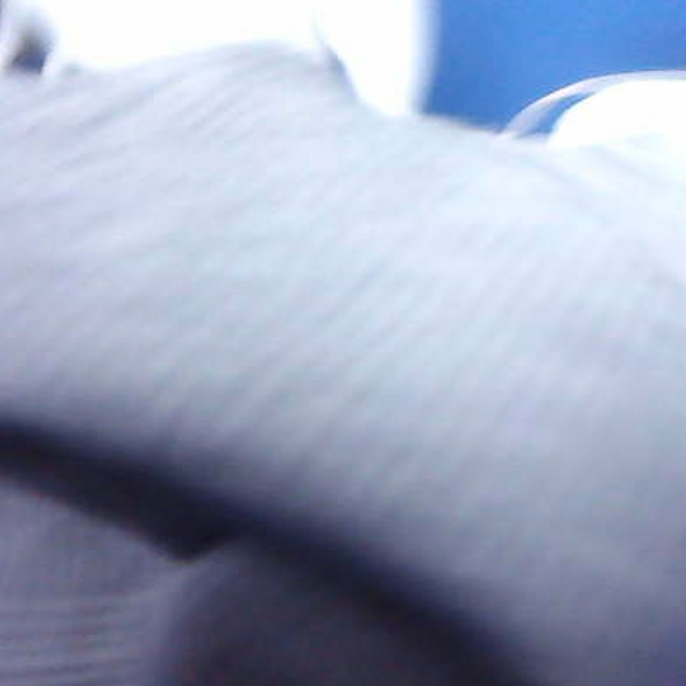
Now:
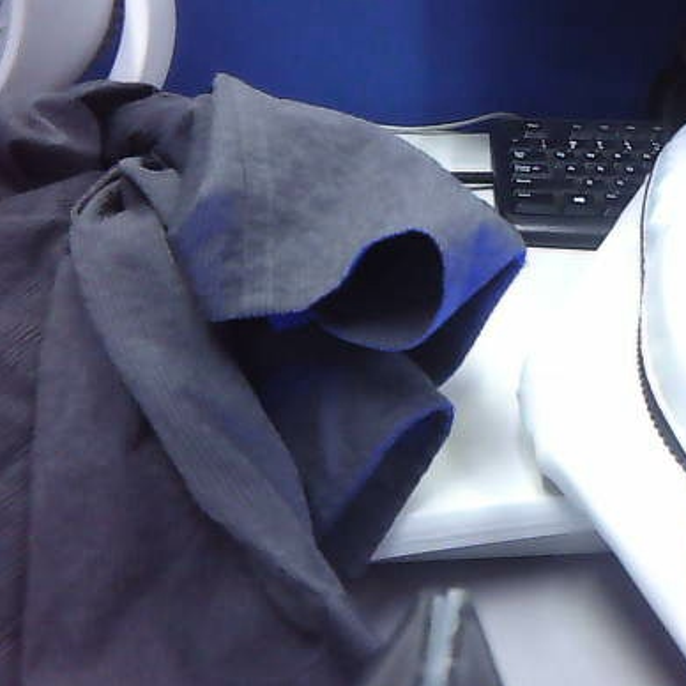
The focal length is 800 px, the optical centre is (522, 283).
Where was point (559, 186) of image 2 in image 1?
out of view
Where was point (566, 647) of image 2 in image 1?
out of view
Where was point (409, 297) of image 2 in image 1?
out of view
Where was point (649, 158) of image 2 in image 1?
out of view
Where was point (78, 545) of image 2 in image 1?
out of view
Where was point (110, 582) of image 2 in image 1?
out of view
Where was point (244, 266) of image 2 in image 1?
out of view
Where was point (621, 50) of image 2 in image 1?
out of view
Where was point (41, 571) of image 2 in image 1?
out of view
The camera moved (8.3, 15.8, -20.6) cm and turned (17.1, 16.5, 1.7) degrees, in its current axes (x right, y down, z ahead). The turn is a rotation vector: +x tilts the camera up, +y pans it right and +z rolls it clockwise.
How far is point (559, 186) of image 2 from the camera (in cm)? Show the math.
In image 1: out of view, so can't triangulate
Depth ≈ 48.0 cm
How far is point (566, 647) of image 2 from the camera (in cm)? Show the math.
In image 1: out of view, so can't triangulate
Depth ≈ 27.7 cm
